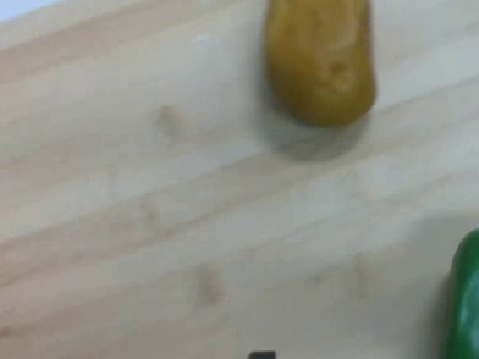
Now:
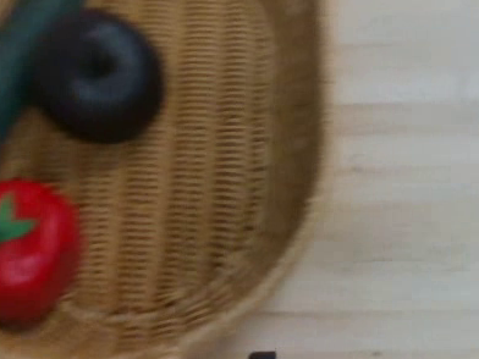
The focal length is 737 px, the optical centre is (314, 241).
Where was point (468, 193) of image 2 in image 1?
[145, 322]
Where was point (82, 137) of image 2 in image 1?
out of view
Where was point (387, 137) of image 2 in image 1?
[35, 278]
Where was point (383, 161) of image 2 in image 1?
[34, 312]
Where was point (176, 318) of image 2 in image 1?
out of view
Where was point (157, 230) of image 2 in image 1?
out of view
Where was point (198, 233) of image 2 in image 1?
out of view
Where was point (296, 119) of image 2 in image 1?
out of view
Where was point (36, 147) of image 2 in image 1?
out of view
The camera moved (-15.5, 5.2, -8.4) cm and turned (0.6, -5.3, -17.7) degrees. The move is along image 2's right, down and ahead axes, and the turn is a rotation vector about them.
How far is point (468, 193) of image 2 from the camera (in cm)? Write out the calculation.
Same point in image 1: (145, 322)
Lens distortion: small
Corrected for the turn = (145, 322) rotated by (-0.6, 5.3, 17.7) degrees = (197, 284)
Disparity in x = 197 − 468 = -271 px
Pixels from centre = 197 − 314 = -117 px
Depth = (focal length × move right − pixels from centre × move ahead) / disparity = (737 × (-15.5) − (-117) × (-8.4)) / (-271) = (-11423.5 − 982.8) / (-271) = -12406.3 / (-271) = 45.8 cm
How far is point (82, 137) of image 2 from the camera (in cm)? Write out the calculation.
Same point in image 1: out of view, so can't triangulate
Estimated depth ≈ 45.1 cm
